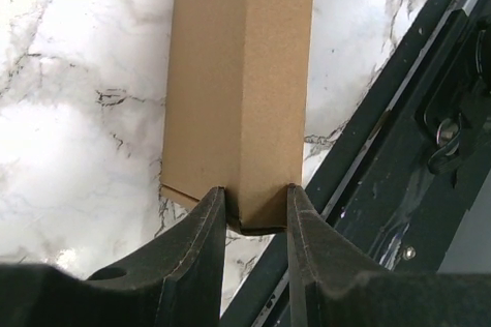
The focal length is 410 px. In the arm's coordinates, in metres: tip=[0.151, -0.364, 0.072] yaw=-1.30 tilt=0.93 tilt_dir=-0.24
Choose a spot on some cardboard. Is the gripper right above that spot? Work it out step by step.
Cardboard: at (240, 47)
Going straight down, the gripper lands at: (256, 195)
Gap right in the picture ~ -0.006 m
Gap up in the picture ~ 0.053 m
Picture right, in the arm's axes = (cos(yaw), sin(yaw)) = (cos(-1.30), sin(-1.30)) = (0.267, -0.964)
Picture up, in the arm's axes = (-sin(yaw), cos(yaw)) = (0.964, 0.267)
Move = gap right * picture right + gap up * picture up = -0.006 * (0.267, -0.964) + 0.053 * (0.964, 0.267) = (0.049, 0.020) m
Target = tip + move = (0.151, -0.364) + (0.049, 0.020) = (0.200, -0.344) m
Distance to move = sqrt(0.049**2 + 0.020**2) = 0.053 m
Lined up (within 0.02 m)? 0.053 >= 0.02, so no
